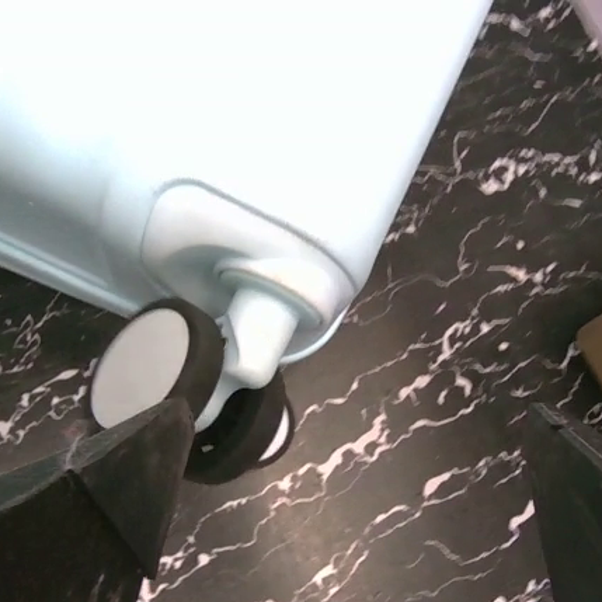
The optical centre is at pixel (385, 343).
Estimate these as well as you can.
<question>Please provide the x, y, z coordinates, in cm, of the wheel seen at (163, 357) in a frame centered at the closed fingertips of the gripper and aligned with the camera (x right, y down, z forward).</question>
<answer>(-6.5, -1.3, 5.0)</answer>
